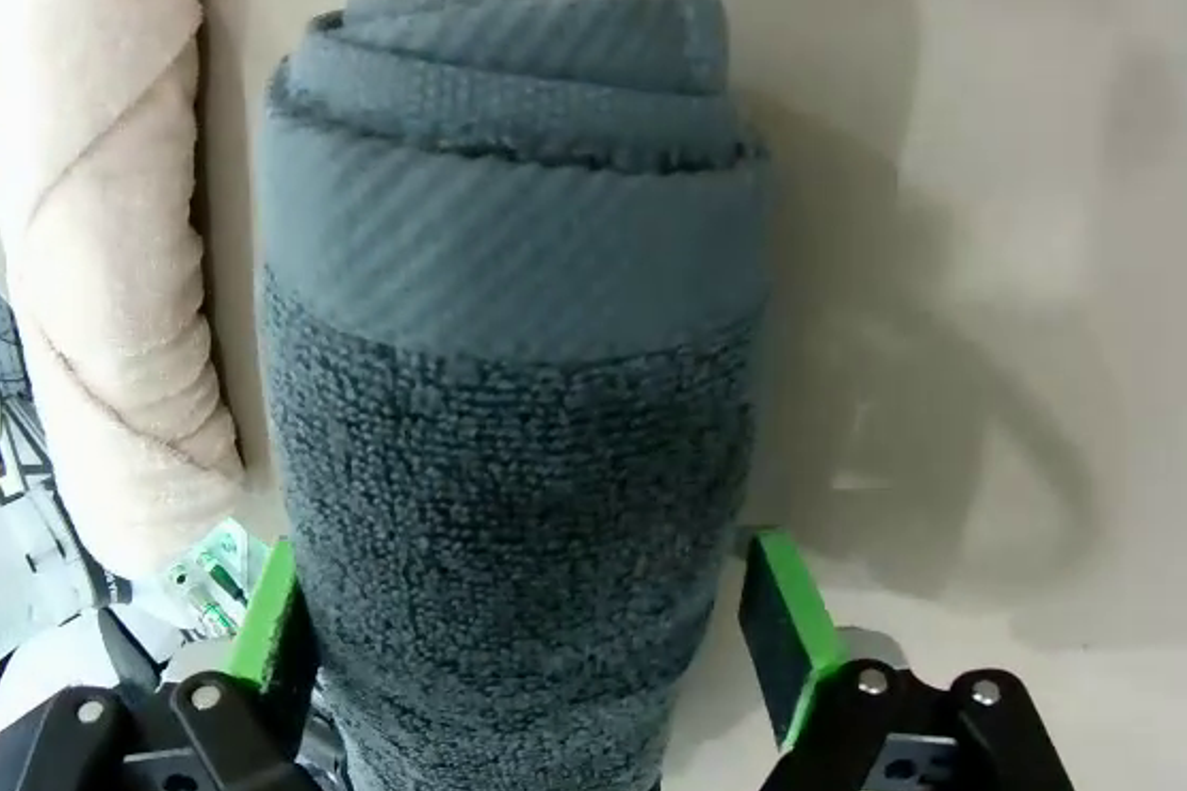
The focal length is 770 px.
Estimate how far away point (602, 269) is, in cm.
8.3
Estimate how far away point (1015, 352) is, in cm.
11.3
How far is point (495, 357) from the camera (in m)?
0.086
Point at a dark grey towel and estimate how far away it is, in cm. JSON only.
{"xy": [512, 361], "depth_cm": 8.6}
